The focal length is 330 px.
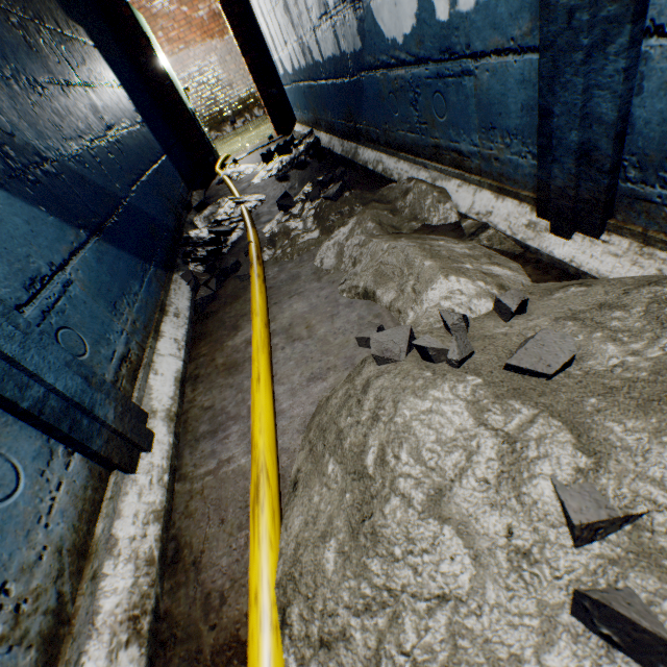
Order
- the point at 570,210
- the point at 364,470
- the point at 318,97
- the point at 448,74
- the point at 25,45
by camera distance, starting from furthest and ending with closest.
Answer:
the point at 318,97 > the point at 25,45 > the point at 448,74 > the point at 570,210 > the point at 364,470

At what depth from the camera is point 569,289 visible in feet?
3.33

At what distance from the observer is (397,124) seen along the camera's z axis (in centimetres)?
201

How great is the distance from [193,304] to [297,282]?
730 millimetres

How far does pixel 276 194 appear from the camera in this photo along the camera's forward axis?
10.4 feet

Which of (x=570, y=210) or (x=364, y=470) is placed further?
(x=570, y=210)

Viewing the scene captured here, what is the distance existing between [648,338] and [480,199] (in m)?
0.96

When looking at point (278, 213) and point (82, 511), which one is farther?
point (278, 213)

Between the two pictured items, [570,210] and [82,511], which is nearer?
[82,511]

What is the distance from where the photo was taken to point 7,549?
69cm

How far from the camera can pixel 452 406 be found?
788 millimetres

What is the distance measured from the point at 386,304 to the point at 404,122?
124 centimetres

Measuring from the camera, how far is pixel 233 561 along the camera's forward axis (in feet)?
2.84

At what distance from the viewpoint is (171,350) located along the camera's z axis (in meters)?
1.60

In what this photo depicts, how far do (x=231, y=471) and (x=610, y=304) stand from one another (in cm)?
120

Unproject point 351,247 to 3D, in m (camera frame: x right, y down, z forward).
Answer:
(0.09, -0.45, 1.73)

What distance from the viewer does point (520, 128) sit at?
3.82ft

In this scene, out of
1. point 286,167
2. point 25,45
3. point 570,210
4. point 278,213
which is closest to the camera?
point 570,210

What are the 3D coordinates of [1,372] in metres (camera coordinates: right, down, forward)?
(-0.81, 0.10, 0.81)

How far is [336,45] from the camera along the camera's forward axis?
230cm

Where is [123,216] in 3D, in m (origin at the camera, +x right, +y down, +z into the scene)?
(-1.23, -0.69, 1.96)

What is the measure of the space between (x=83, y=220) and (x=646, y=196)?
2096 millimetres

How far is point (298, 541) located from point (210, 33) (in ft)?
36.2
